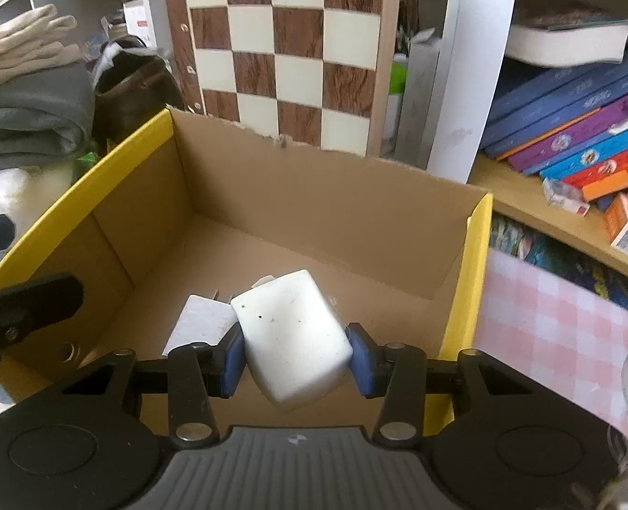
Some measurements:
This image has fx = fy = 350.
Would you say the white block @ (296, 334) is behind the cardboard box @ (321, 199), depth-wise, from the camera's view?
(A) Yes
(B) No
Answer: B
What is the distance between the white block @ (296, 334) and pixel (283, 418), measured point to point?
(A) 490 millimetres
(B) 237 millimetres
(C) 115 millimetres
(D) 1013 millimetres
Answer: C
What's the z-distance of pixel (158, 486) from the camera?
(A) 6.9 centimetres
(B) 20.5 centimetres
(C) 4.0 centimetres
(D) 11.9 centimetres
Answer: C
